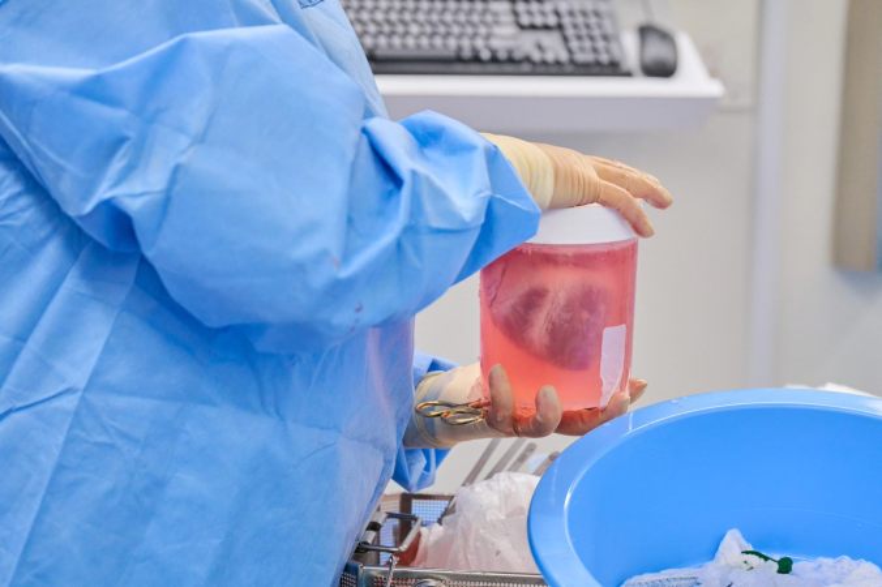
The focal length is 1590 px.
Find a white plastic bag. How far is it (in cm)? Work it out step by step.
Location: (483, 528)
Opposite edges: (423, 568), (538, 481)
Size in pixels = sqrt((538 - 423)^2 + (568 - 481)^2) = 144 px
Actual size: about 13.6 cm
Depth = focal length * actual size / size in pixels = 1590 * 13.6 / 144 = 150.2 cm
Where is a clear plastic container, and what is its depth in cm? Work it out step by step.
Location: (564, 309)
Opposite edges: (532, 406), (593, 205)
Size in pixels = sqrt((593 - 532)^2 + (406 - 205)^2) = 210 px
Actual size: about 18.9 cm
Depth = focal length * actual size / size in pixels = 1590 * 18.9 / 210 = 143.1 cm
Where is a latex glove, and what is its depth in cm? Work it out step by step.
Location: (504, 410)
Opposite edges: (412, 415), (642, 394)
Size in pixels = sqrt((642 - 412)^2 + (415 - 394)^2) = 231 px
Actual size: about 21.5 cm
Depth = focal length * actual size / size in pixels = 1590 * 21.5 / 231 = 148.0 cm
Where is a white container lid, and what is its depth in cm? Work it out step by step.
Location: (582, 226)
Opposite edges: (539, 227), (630, 226)
Size in pixels = sqrt((630 - 539)^2 + (227 - 226)^2) = 91 px
Actual size: about 8.0 cm
Depth = focal length * actual size / size in pixels = 1590 * 8.0 / 91 = 139.8 cm
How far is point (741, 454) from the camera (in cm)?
143.9
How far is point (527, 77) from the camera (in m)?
2.14
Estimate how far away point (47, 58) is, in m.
1.18
